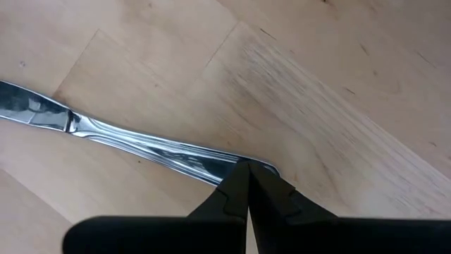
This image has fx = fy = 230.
To line the gripper up with the shiny handle seen at column 206, row 163, it needs to move 0.021 m to the left.
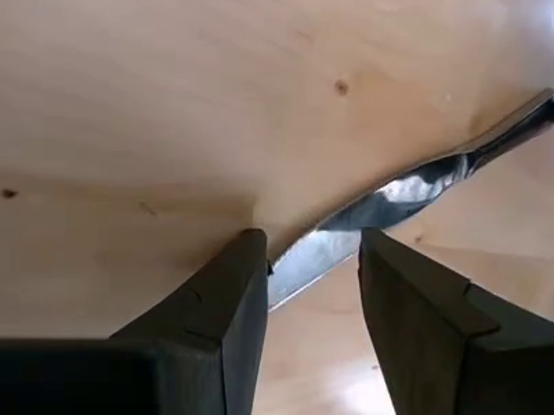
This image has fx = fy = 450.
To line the gripper up with the blade seen at column 404, row 194, it needs to move 0.034 m to the right.
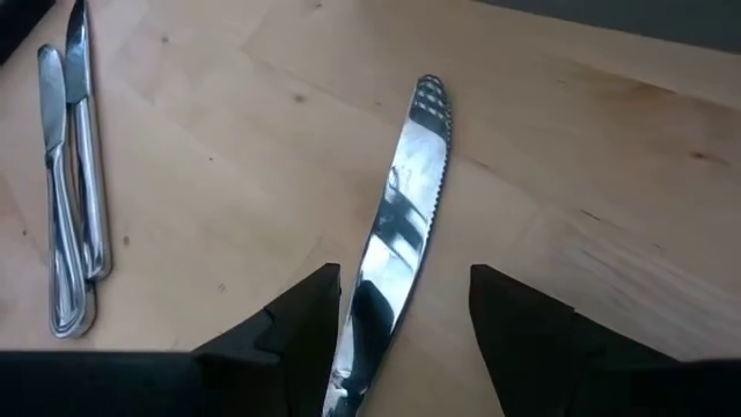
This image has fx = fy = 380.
To line the gripper up with the knife blade seen at column 78, row 61, it needs to move 0.186 m to the left.
